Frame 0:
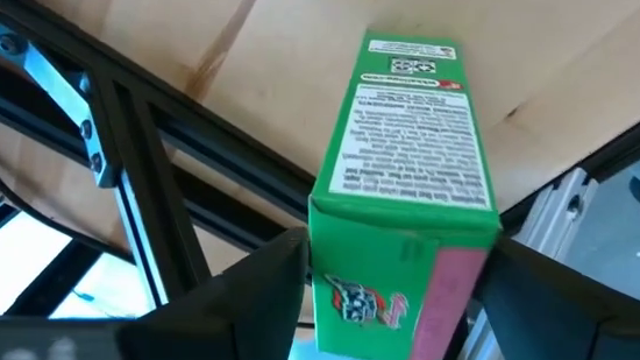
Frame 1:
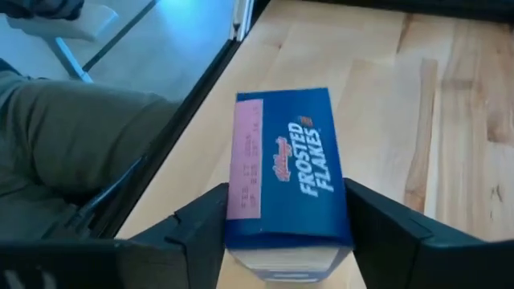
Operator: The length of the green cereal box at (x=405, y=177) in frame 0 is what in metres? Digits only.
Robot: 0.117
